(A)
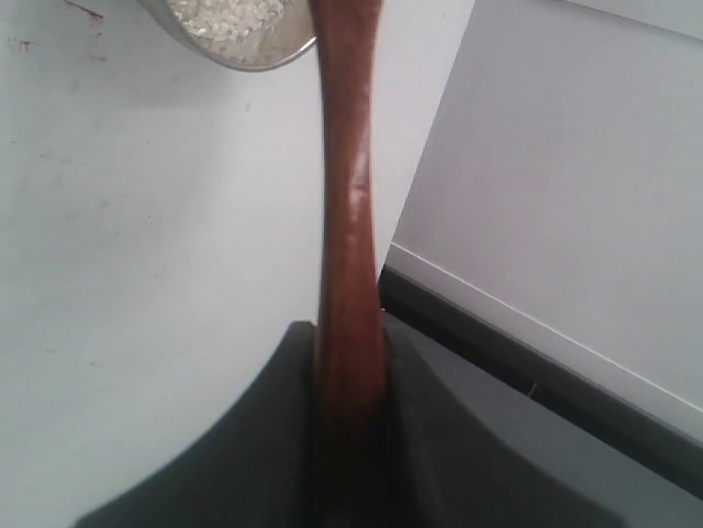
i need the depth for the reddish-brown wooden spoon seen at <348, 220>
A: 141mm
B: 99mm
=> B
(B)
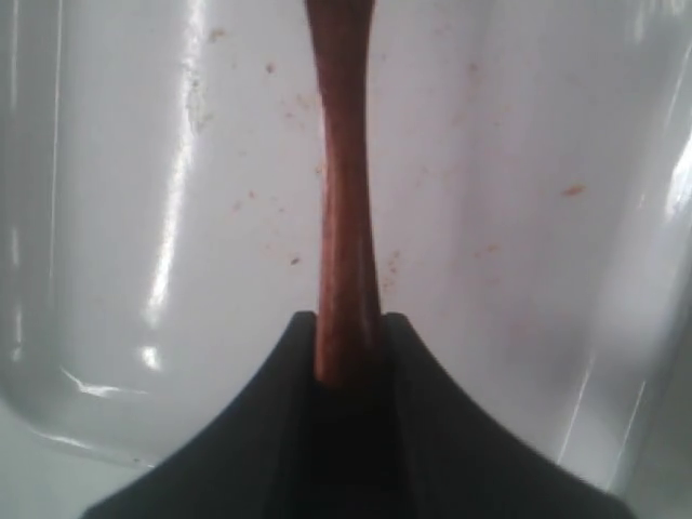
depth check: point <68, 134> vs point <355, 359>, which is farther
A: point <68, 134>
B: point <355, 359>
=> A
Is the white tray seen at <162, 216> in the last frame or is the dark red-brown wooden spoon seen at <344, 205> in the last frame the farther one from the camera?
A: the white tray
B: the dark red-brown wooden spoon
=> A
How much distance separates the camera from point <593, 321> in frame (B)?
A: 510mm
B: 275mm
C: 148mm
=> C
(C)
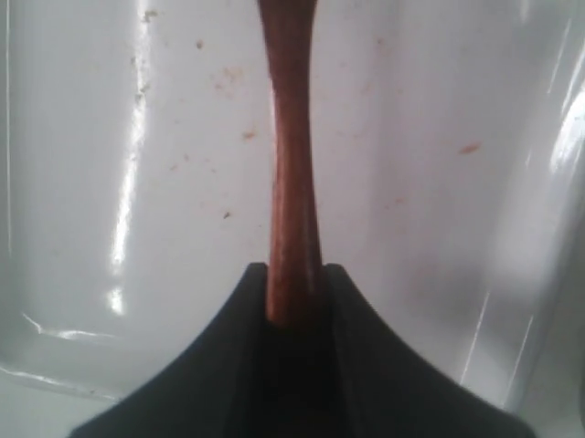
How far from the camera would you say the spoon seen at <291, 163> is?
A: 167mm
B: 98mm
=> B
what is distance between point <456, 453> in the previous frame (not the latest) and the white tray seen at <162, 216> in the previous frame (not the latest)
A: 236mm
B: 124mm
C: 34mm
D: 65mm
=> B
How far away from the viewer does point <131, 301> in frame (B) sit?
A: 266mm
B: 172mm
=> B
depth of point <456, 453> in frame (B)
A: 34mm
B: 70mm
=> B
